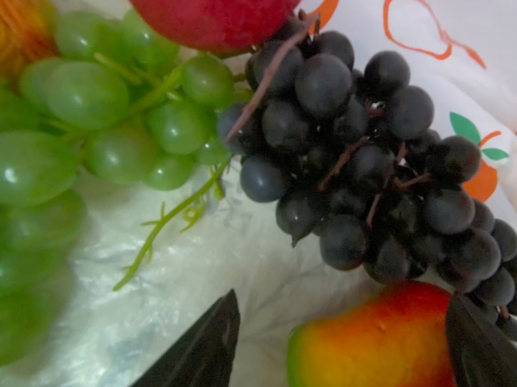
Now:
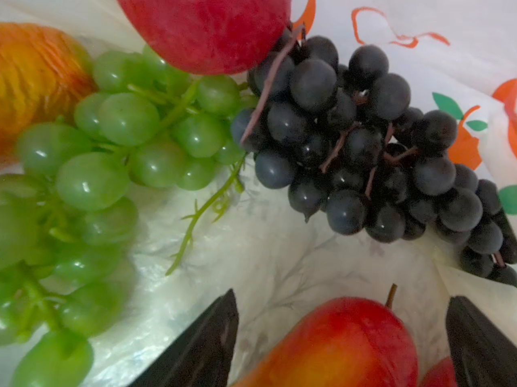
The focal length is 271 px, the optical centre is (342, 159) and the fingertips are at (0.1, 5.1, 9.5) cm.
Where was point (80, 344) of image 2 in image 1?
out of view
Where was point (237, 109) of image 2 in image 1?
[228, 103]
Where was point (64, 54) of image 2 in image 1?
[22, 5]
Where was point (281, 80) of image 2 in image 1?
[285, 73]
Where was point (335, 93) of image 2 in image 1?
[347, 99]
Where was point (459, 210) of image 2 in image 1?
[473, 255]
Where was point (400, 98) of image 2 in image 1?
[421, 117]
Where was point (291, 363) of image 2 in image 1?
out of view
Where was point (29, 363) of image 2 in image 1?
out of view
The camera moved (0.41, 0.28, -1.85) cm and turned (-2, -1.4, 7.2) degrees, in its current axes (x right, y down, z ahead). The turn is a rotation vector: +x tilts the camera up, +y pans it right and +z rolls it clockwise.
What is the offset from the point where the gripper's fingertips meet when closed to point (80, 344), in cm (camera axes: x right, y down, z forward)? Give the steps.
Match in image 1: out of view, so can't triangulate
Estimated depth ≈ 9.5 cm
Right of the camera ≈ -9.2 cm
Down from the camera ≈ 6.0 cm
From the fingertips = (right, down, depth) - fingertips = (-9.2, 6.0, 9.5) - (0.1, 5.1, 9.5) = (-9.3, 0.9, 0.0) cm
Would the fingertips close on that exact spot? no
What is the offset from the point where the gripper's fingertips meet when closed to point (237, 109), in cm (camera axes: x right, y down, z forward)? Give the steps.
Match in image 1: (228, 103)
Lens distortion: small
Corrected for the turn = (228, 103) rotated by (2, 1.4, -7.2) degrees = (228, 108)
Parallax in x = 228 - 237 = -9 px, too small to triangulate
Estimated depth ≈ 12.5 cm
Right of the camera ≈ -4.9 cm
Down from the camera ≈ -2.1 cm
From the fingertips = (right, down, depth) - fingertips = (-4.9, -2.1, 12.5) - (0.1, 5.1, 9.5) = (-5.0, -7.2, 3.0) cm
Would the fingertips close on that exact spot? no
